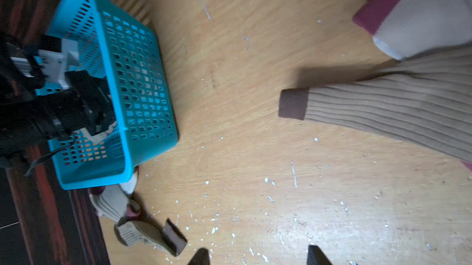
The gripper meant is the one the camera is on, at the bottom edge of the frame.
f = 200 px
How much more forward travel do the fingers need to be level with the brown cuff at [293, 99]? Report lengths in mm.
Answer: About 134mm, forward only.
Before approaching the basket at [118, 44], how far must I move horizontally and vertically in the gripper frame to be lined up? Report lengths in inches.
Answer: Move the gripper 7.2in to the left and 3.3in up.
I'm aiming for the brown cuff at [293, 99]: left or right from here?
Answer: My answer: right.
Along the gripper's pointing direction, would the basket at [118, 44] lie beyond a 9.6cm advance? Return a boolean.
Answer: true
